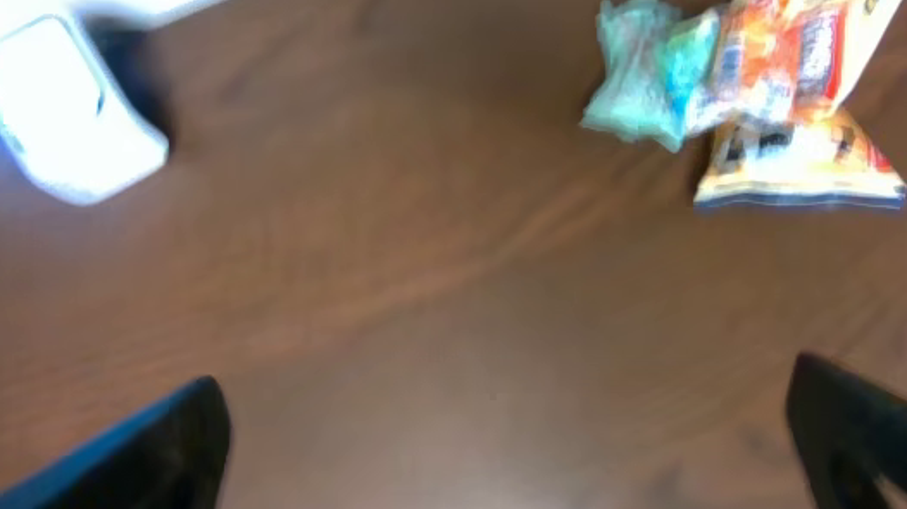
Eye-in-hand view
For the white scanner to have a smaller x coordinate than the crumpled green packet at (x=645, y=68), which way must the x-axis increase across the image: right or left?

Right.

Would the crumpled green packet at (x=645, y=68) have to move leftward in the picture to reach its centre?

Yes.

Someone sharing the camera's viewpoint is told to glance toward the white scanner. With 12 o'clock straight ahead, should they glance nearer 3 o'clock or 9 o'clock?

9 o'clock.

